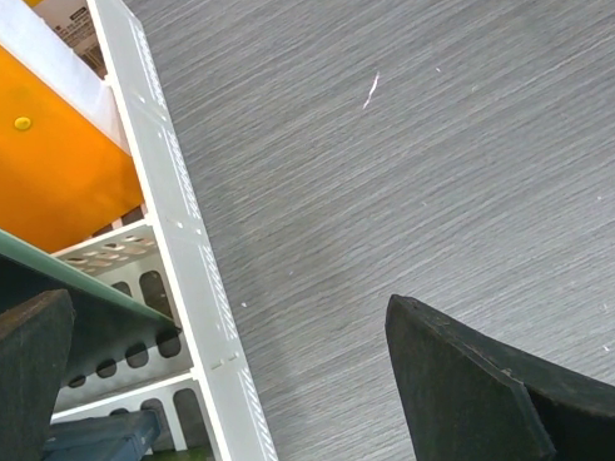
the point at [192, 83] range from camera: 37 centimeters
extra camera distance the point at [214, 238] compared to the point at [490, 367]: 26 centimeters
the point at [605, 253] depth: 33 centimeters
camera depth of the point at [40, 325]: 12 centimeters
